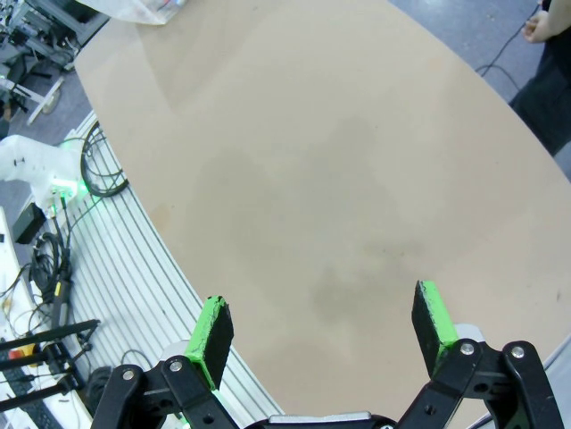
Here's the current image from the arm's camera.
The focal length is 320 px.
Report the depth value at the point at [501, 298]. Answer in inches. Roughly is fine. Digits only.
16
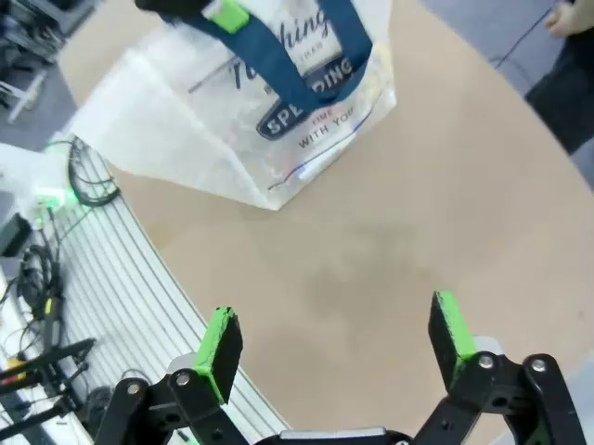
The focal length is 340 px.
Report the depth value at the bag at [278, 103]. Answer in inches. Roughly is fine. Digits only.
13
